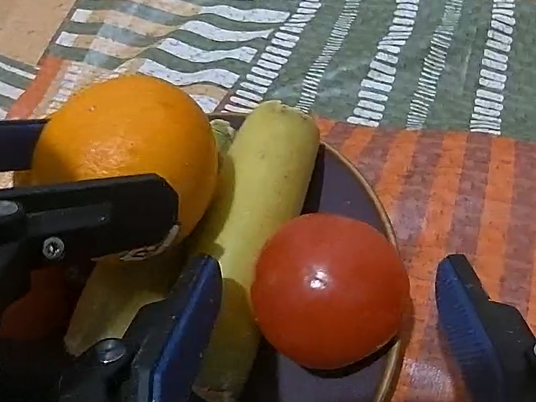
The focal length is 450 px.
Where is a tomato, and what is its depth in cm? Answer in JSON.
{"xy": [330, 289], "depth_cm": 11.6}
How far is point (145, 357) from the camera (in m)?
0.070
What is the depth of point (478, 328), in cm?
8.3
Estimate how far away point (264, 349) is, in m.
0.144
